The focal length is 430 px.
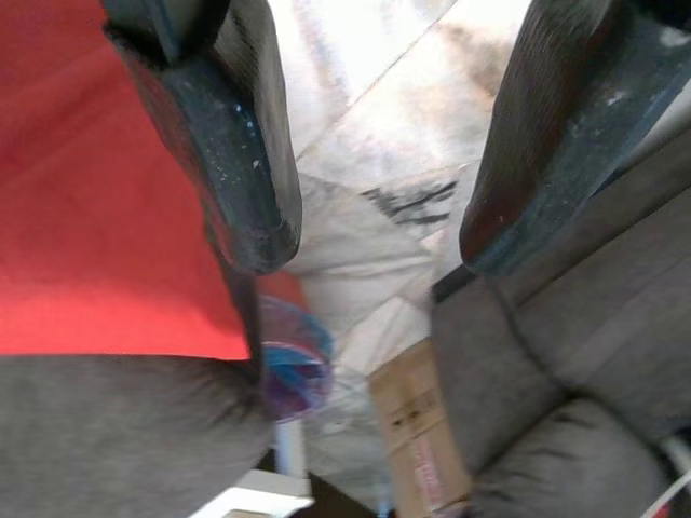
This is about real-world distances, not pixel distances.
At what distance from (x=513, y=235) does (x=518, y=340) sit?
2.729ft

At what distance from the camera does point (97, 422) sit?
36.9 cm

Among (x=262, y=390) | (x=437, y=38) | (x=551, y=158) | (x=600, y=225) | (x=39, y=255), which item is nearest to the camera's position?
(x=551, y=158)

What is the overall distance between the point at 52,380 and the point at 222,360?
0.491ft

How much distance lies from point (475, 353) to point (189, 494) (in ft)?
1.99

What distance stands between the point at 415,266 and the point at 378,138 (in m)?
0.34

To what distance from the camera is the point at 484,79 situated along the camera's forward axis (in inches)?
30.18

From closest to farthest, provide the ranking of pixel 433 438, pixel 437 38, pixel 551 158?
pixel 551 158 → pixel 437 38 → pixel 433 438

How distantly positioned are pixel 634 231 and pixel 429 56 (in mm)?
497

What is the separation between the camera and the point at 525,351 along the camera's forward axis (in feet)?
2.71

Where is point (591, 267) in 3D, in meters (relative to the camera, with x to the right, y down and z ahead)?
(0.460, 0.005, 0.800)

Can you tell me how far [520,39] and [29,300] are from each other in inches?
12.92

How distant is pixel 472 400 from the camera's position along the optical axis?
83.7cm

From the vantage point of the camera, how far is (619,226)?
81.9 cm

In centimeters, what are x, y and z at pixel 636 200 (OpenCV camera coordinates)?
(56.3, -12.5, 82.3)

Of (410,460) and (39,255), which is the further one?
(410,460)

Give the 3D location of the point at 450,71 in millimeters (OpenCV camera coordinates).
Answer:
(183, -341, 751)

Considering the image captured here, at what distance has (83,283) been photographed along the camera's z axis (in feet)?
0.99

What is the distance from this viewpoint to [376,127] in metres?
0.80

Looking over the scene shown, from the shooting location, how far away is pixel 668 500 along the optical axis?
0.85 meters

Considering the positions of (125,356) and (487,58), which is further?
(487,58)

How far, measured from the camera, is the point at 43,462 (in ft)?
1.27
